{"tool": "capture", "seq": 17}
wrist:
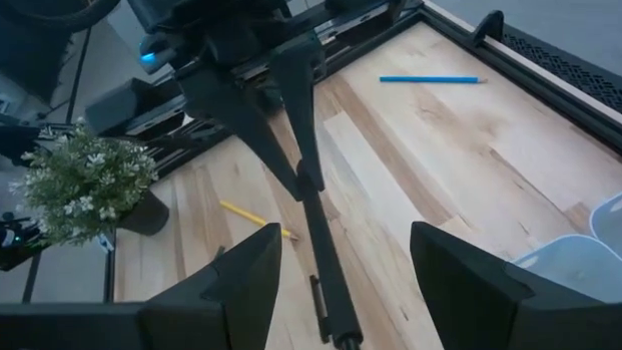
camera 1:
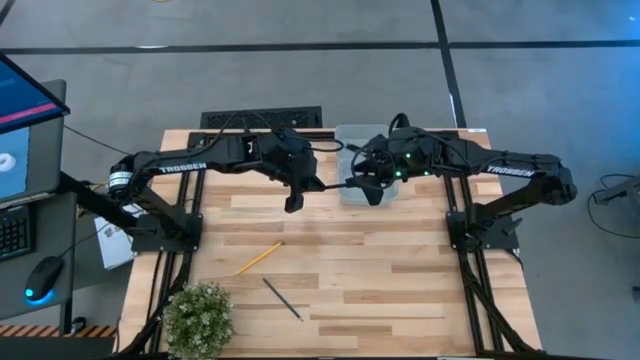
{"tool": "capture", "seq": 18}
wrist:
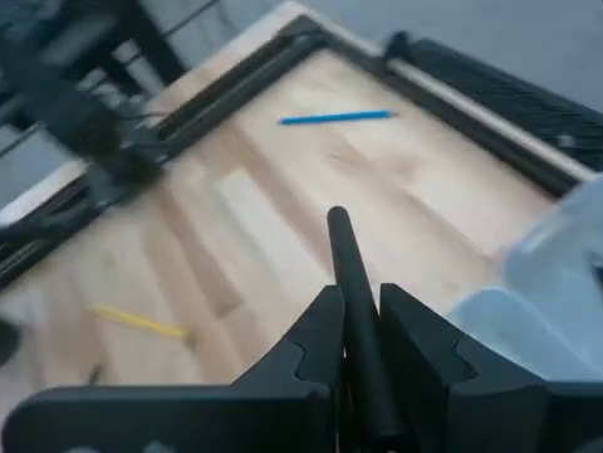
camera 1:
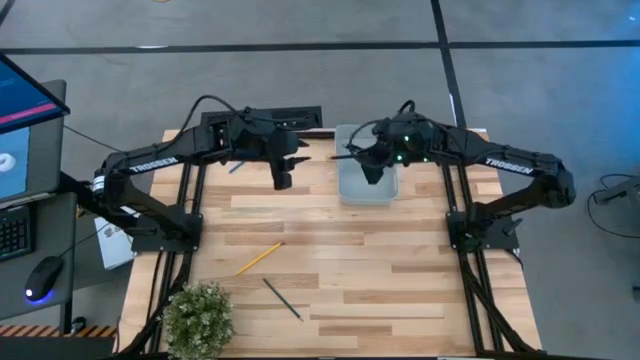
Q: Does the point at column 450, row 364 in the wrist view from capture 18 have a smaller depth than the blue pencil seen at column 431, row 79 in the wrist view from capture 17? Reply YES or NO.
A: YES
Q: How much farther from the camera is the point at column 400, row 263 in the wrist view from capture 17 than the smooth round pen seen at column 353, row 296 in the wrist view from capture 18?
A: 29.1 centimetres
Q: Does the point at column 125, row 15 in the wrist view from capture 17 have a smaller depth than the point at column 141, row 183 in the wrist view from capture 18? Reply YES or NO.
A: NO
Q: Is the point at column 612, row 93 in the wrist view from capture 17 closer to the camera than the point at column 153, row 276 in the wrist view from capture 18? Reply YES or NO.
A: NO
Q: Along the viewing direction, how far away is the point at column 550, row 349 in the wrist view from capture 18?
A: 28.3 centimetres
